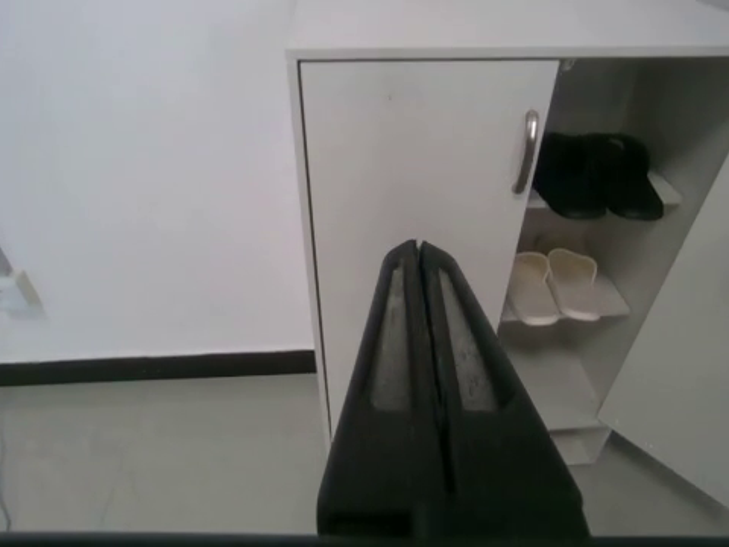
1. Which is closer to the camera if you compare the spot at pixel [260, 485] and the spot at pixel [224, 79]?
It's the spot at pixel [224, 79].
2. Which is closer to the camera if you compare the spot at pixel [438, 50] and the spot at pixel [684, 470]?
It's the spot at pixel [438, 50].
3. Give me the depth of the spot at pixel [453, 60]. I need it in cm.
Approximately 41.1 cm.
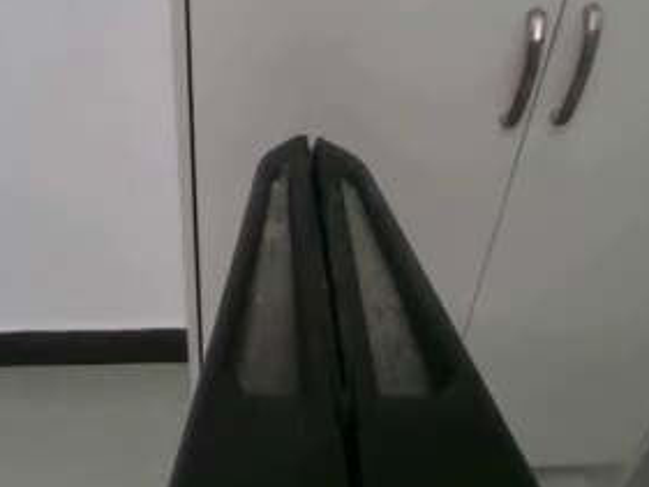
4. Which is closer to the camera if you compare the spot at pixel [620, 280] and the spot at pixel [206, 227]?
It's the spot at pixel [206, 227].
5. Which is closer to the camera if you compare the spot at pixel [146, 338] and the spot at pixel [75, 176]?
It's the spot at pixel [75, 176].
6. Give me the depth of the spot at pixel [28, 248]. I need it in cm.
Approximately 87.3 cm.
